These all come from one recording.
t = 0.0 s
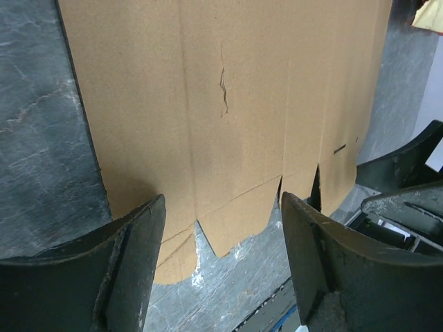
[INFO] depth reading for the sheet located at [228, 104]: 168 mm.
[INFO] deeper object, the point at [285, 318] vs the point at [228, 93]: The point at [285, 318].
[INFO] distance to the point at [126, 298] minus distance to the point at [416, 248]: -284 mm.
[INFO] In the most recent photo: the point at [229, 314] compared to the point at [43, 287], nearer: The point at [43, 287].
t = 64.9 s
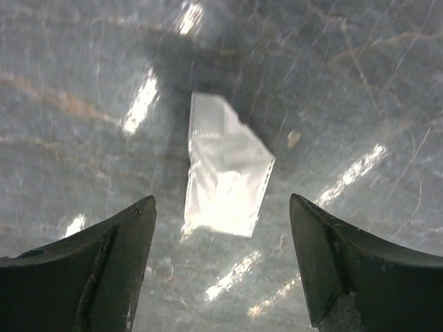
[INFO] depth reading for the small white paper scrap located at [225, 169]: 156 mm.
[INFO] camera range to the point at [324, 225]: 98 mm.
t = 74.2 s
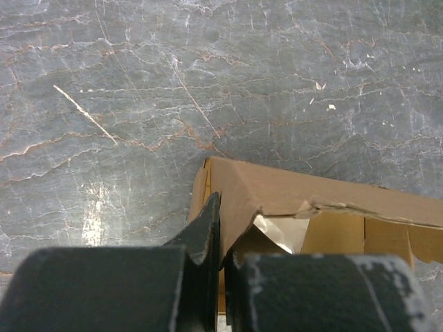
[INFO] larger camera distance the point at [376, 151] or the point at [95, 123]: The point at [376, 151].
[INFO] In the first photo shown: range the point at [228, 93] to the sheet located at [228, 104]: 7 mm.
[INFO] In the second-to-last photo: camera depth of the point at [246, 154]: 150 mm.
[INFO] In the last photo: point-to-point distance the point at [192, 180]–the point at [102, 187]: 75 mm.
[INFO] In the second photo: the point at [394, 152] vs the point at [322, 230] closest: The point at [322, 230].
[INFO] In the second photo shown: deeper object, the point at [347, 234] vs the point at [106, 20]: The point at [106, 20].
